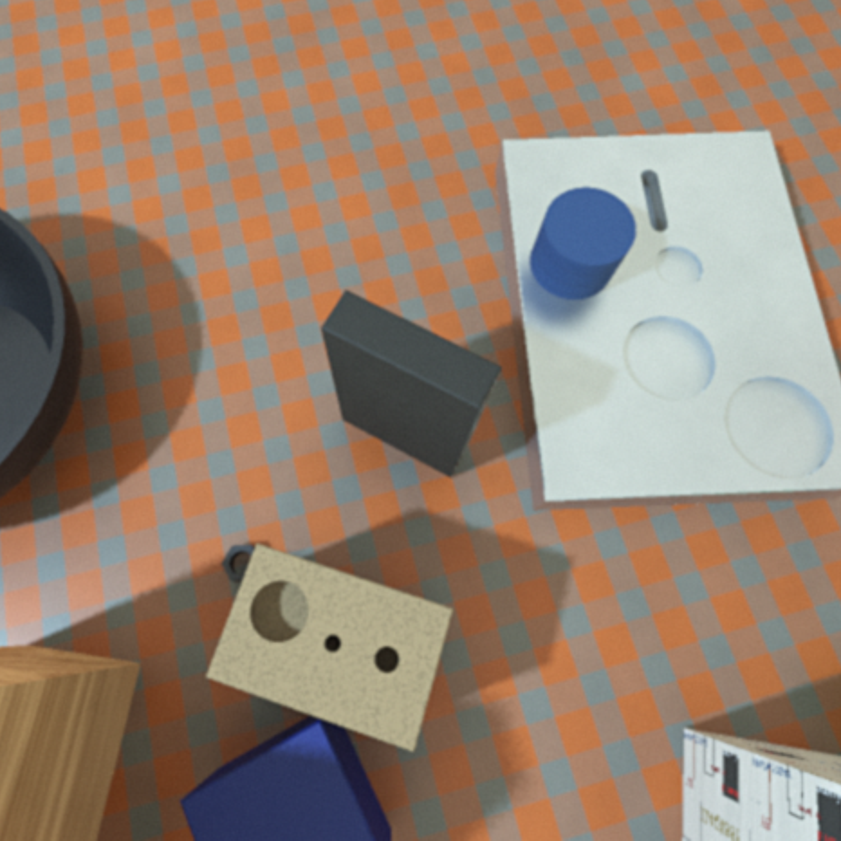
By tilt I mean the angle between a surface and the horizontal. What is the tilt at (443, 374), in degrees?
1
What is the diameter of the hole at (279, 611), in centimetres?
2
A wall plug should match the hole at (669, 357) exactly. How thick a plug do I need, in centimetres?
4
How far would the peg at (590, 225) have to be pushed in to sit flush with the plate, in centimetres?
3
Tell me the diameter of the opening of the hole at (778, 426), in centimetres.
5
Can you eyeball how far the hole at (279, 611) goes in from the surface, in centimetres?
1
